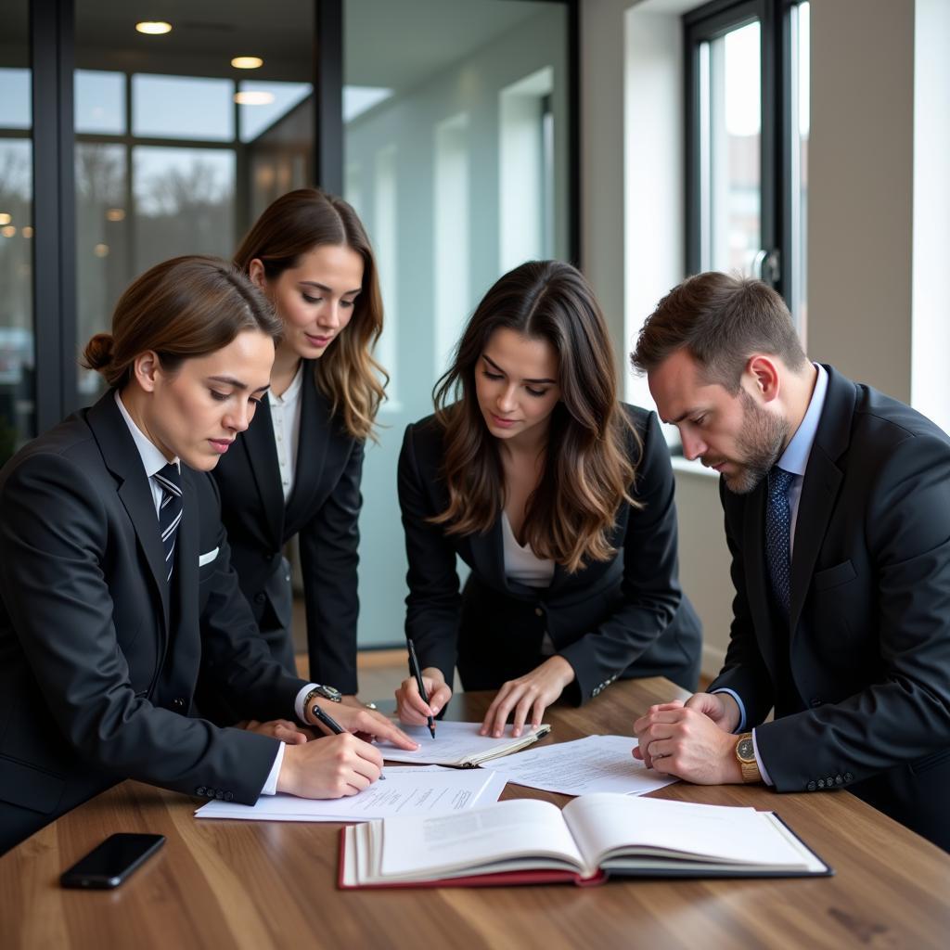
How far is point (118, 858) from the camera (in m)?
1.443
